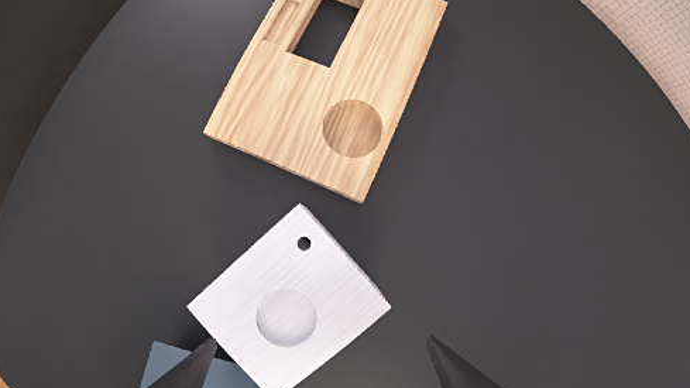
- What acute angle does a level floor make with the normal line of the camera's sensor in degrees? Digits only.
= 85
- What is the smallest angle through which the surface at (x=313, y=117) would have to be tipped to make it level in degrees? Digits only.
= 1
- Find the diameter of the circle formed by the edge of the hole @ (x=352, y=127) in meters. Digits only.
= 0.05
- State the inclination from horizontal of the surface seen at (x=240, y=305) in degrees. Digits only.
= 0
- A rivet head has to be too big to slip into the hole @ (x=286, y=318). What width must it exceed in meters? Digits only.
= 0.04
